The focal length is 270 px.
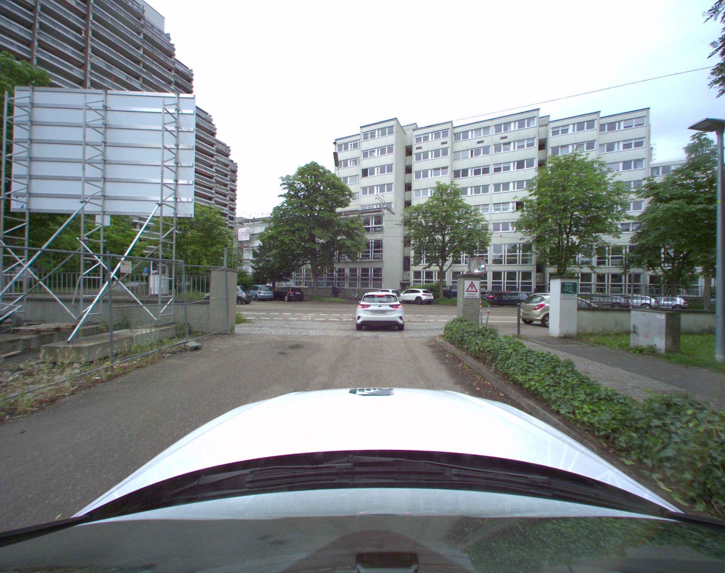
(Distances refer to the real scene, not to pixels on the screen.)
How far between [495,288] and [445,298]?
43.3 feet

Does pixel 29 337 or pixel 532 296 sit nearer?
pixel 29 337

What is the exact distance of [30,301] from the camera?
7867mm

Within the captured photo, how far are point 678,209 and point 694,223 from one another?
3.01ft

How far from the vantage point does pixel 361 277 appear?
36939mm

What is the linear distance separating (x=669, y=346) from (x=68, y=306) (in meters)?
15.6

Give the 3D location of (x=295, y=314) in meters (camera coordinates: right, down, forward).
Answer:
(-4.17, 1.67, 15.69)

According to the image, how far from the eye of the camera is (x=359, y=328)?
1023 centimetres

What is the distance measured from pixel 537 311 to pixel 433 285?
22.4m

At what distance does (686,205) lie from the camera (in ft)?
41.8

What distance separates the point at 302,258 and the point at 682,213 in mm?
29833

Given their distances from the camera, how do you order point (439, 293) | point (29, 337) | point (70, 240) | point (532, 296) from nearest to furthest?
point (29, 337)
point (532, 296)
point (439, 293)
point (70, 240)

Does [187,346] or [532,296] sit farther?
[532,296]

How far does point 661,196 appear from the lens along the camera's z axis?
1357 centimetres

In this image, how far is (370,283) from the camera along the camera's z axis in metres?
36.5

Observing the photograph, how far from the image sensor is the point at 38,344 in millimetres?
5856

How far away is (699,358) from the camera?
536cm

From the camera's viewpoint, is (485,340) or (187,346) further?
(187,346)

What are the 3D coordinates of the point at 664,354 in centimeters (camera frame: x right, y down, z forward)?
(646, 150, 590)

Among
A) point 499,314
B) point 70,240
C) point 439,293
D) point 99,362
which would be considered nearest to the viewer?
point 99,362

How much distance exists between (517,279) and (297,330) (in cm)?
3565

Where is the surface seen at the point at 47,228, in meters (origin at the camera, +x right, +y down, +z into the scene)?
(-14.48, -2.51, 12.26)

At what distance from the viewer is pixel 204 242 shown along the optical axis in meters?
30.2
